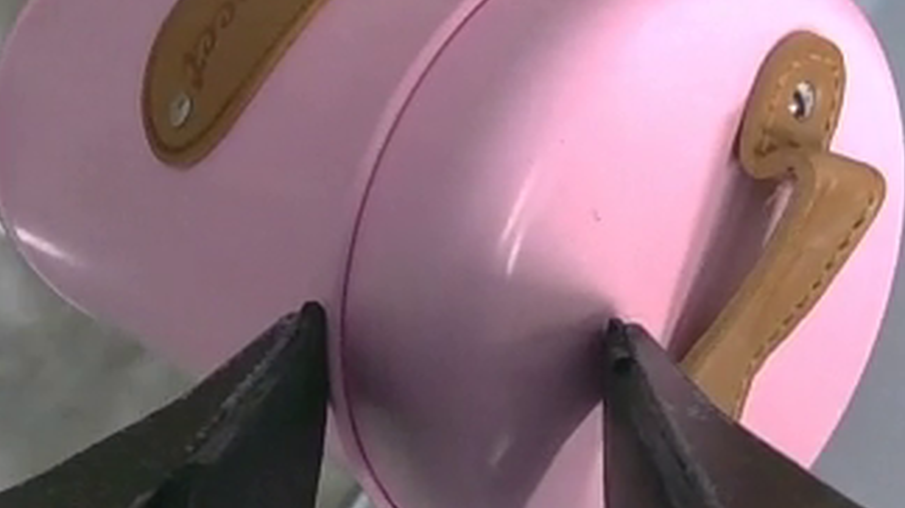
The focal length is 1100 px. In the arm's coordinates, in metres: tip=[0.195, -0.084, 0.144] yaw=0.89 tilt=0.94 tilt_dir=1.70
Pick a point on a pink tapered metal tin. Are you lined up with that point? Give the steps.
Pink tapered metal tin: pixel (537, 166)
Going straight down, the gripper lands at: (461, 343)
Offset right in the image ≈ -0.001 m
Offset up in the image ≈ 0.028 m
Image right, in the arm's axes = (cos(yaw), sin(yaw)) = (cos(0.89), sin(0.89)) = (0.629, 0.777)
Image up, in the arm's axes = (-sin(yaw), cos(yaw)) = (-0.777, 0.629)
Move = offset right × image right + offset up × image up = -0.001 × (0.629, 0.777) + 0.028 × (-0.777, 0.629) = (-0.022, 0.017) m
Goal = tip + move = (0.195, -0.084) + (-0.022, 0.017) = (0.173, -0.067) m
Distance to move = √((-0.022)² + 0.017²) = 0.028 m
Lined up (within 0.02 m)? 0.028 ≥ 0.02, so no
